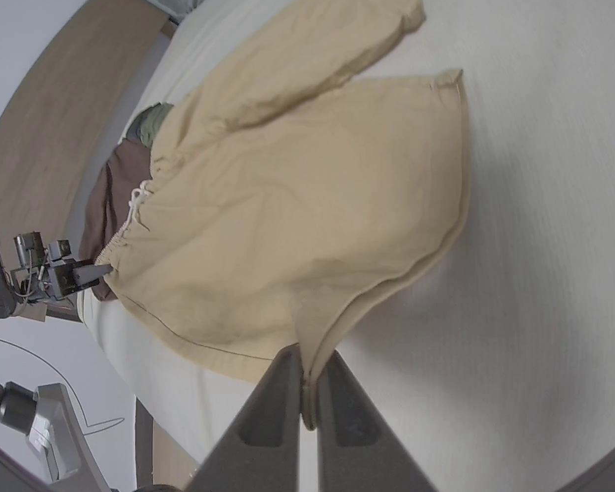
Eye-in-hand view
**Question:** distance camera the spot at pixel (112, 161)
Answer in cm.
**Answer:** about 49.5 centimetres

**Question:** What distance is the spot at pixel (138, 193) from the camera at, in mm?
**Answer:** about 379 millimetres

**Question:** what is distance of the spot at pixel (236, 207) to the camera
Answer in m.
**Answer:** about 0.232 metres

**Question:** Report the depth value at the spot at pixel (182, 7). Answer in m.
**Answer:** about 0.873 metres

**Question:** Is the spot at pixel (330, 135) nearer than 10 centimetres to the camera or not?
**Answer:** no

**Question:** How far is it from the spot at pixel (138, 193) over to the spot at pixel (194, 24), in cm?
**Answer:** about 86.3 centimetres

